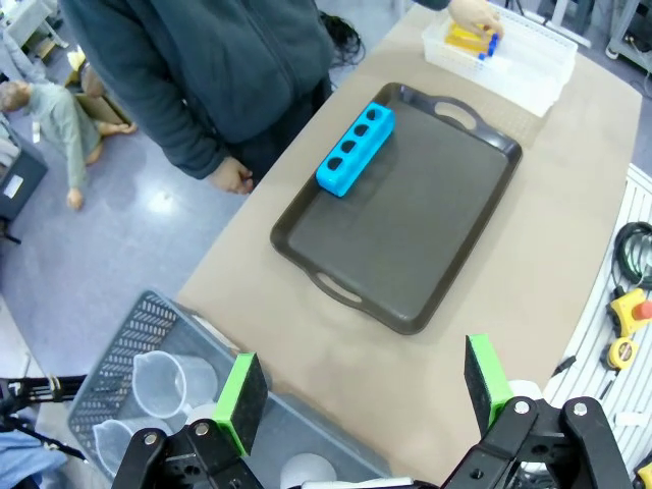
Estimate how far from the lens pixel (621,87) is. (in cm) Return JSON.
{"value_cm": 60.3}
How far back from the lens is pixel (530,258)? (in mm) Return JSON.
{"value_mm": 545}
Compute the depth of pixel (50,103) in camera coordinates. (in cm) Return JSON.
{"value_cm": 150.6}
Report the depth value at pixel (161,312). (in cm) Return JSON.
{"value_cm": 54.9}
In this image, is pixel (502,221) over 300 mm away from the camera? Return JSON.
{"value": true}
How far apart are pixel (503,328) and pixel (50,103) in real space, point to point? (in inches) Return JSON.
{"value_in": 88.8}
